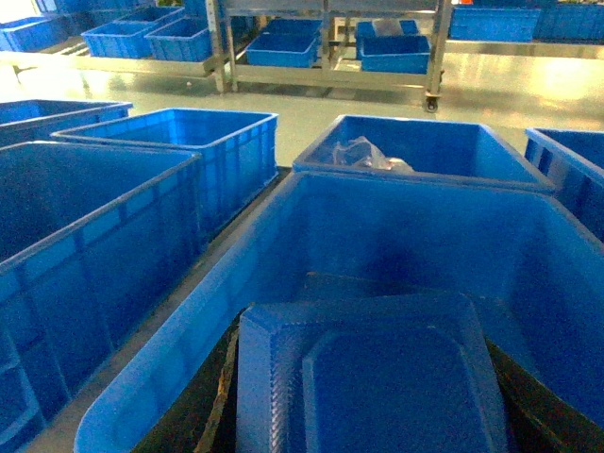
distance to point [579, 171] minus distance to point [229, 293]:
30.9 centimetres
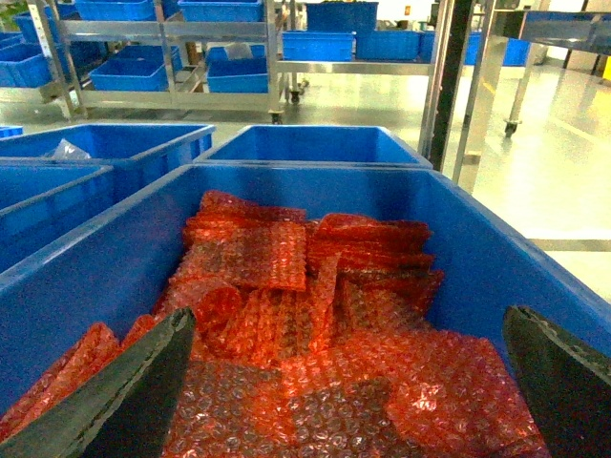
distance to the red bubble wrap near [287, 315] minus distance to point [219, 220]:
-13.6 centimetres
